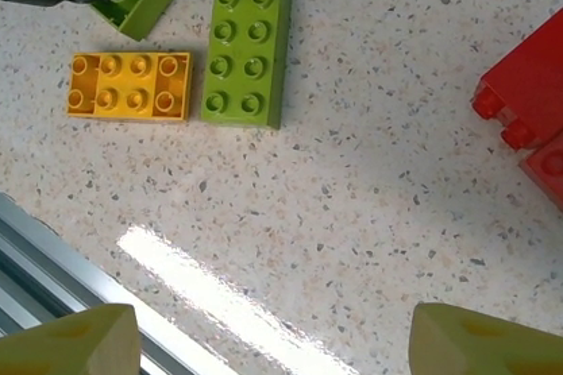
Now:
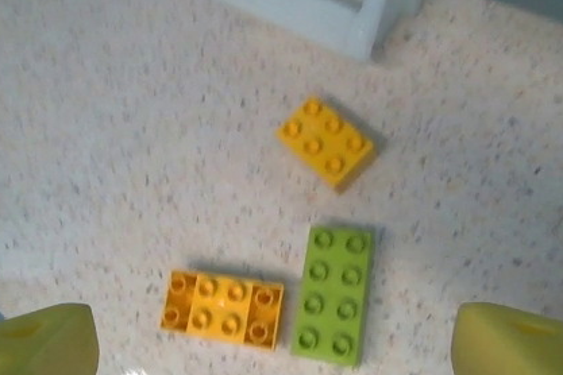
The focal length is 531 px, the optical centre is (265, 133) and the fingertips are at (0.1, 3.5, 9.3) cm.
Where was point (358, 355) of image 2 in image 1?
[272, 114]
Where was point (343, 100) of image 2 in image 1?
out of view
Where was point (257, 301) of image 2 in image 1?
[162, 72]
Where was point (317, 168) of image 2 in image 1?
out of view
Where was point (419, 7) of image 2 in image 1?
out of view
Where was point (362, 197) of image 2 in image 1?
out of view
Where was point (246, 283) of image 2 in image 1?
[150, 55]
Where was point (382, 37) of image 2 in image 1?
out of view
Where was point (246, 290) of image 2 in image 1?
[150, 62]
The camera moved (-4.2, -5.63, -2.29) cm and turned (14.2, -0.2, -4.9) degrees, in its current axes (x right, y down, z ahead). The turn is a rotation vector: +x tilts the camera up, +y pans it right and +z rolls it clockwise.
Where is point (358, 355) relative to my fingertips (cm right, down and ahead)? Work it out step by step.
Same point in image 1: (272, 114)
Lens distortion: small
With the camera's turn undone = (272, 114) rotated by (-14.2, 0.2, 4.9) degrees = (270, 248)
Disparity in y = 248 - 355 = -107 px
Pixels from centre = 248 - 133 = 115 px
Depth = (focal length · move down - pixels from centre · move ahead) / disparity = (531 · (-5.63) - 115 · (-2.29)) / (-107) = (-2989.53 - (-263.35)) / (-107) = -2726.18 / (-107) = 25.5 cm
Right of the camera = (x - centre x) · depth / focal length = (358 - 265) · 25.5 / 531 = 4.5 cm
Down from the camera = (y - centre y) · depth / focal length = (355 - 133) · 25.5 / 531 = 10.7 cm
From the fingertips = (right, down, depth) - fingertips = (4.5, 10.7, 25.5) - (0.1, 3.5, 9.3) = (4.4, 7.2, 16.2) cm
Would closing now pinch that exact spot? no
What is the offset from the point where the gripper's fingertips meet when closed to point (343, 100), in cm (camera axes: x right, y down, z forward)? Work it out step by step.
Same point in image 1: out of view, so can't triangulate
Estimated depth ≈ 31.5 cm
Right of the camera = (x - centre x) · depth / focal length = (343 - 265) · 31.5 / 531 = 4.6 cm
Down from the camera = (y - centre y) · depth / focal length = (100 - 133) · 31.5 / 531 = -2.0 cm
From the fingertips = (right, down, depth) - fingertips = (4.6, -2.0, 31.5) - (0.1, 3.5, 9.3) = (4.5, -5.5, 22.2) cm
Would closing now pinch that exact spot? no
